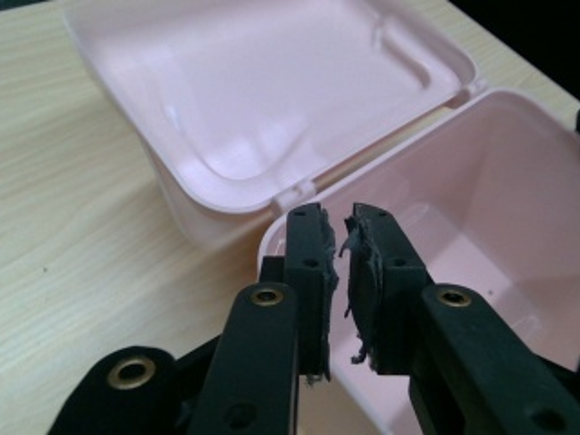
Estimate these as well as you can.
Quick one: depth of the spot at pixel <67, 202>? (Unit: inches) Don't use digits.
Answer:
eleven inches
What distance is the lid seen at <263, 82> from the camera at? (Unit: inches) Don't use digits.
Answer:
ten inches
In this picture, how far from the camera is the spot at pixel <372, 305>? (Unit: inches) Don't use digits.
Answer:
three inches
